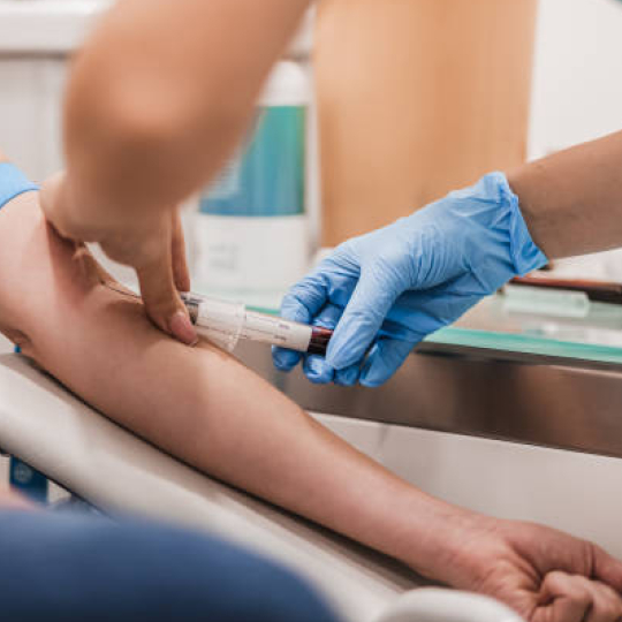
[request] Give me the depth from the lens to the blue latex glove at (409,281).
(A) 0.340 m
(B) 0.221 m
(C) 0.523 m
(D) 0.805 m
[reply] (D) 0.805 m
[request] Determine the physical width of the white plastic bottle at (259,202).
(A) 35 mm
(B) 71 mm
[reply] (B) 71 mm
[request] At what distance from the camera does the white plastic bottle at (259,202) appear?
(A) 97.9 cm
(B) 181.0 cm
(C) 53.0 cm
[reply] (A) 97.9 cm
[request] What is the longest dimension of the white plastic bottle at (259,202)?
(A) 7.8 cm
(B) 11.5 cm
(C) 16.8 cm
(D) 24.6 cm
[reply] (C) 16.8 cm
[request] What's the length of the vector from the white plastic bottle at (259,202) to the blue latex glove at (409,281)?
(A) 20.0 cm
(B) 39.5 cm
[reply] (A) 20.0 cm
